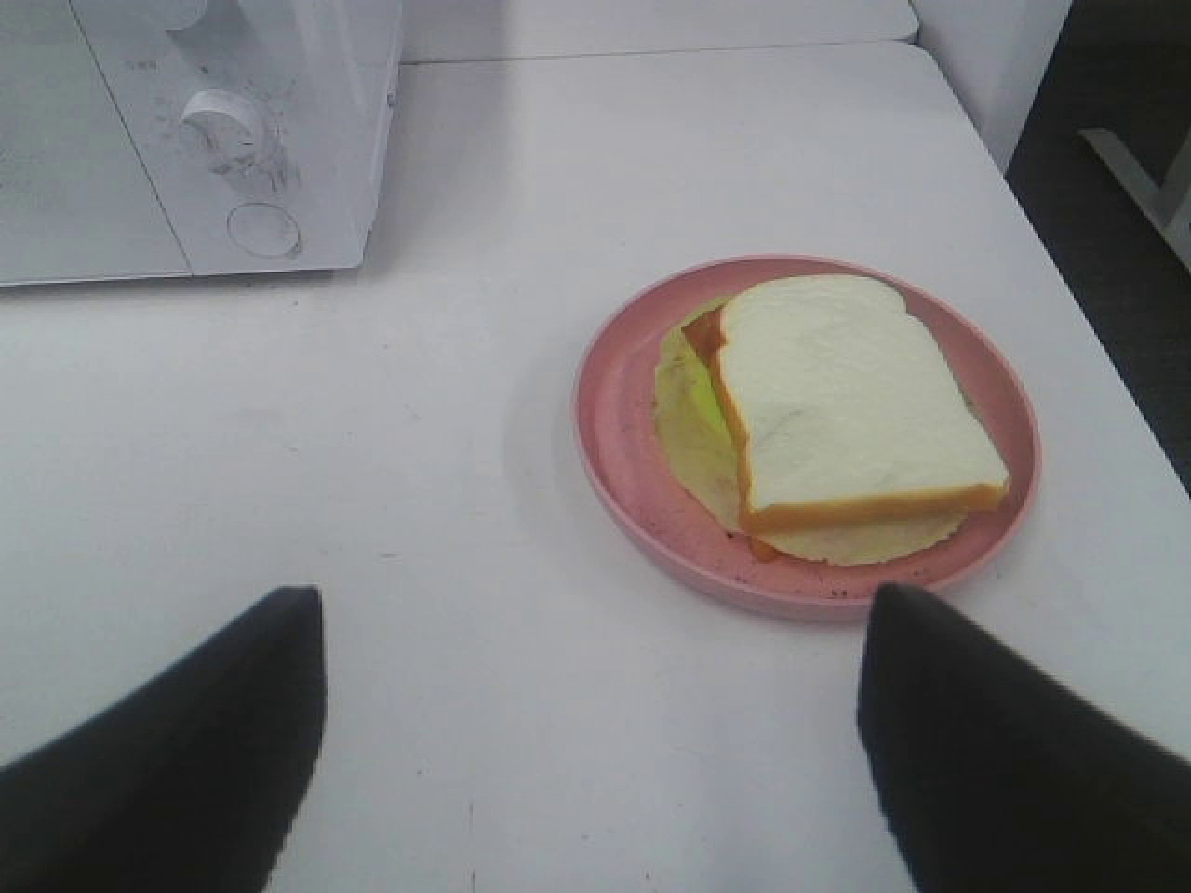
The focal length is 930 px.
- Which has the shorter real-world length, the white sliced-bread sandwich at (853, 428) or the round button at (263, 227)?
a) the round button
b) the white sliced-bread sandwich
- a) the round button
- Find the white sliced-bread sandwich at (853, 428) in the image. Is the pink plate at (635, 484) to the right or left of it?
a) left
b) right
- a) left
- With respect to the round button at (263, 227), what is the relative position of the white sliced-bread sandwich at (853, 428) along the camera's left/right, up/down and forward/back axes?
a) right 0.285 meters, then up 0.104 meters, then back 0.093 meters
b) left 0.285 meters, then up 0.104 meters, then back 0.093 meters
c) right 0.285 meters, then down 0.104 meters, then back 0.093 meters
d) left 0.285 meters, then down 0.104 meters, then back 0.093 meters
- c) right 0.285 meters, then down 0.104 meters, then back 0.093 meters
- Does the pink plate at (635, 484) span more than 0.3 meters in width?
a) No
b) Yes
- a) No
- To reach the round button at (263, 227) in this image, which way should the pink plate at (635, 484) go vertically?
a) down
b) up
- b) up
